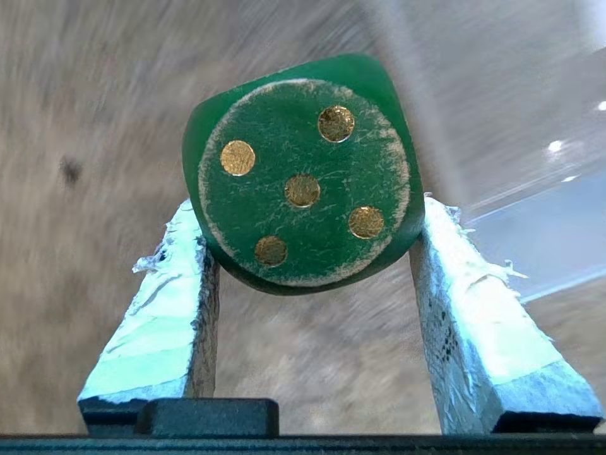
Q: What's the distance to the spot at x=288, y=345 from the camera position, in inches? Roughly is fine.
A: About 12 inches
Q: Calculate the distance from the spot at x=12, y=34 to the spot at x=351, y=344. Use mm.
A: About 304 millimeters
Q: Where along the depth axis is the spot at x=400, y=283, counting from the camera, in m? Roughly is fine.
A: About 0.29 meters
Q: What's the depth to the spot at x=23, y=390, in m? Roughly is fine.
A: About 0.33 meters
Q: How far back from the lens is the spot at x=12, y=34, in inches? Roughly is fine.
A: About 9 inches
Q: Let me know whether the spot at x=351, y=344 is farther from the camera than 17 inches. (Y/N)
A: N
